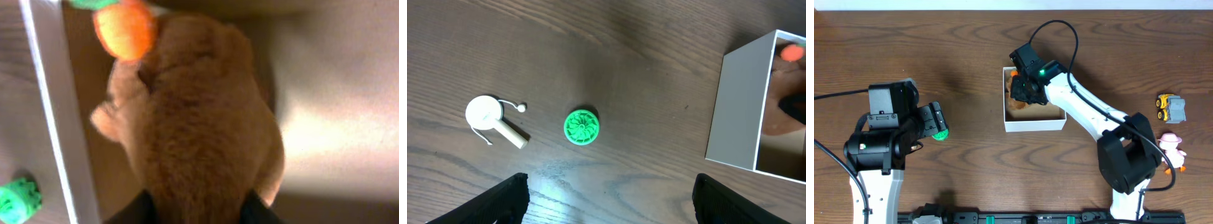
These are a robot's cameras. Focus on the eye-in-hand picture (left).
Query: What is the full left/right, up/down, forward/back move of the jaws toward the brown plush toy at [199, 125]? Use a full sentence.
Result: Relative to the gripper's fingertips, the brown plush toy at [199, 125] is positioned 0.1 centimeters right, 3.8 centimeters up and 1.1 centimeters back.
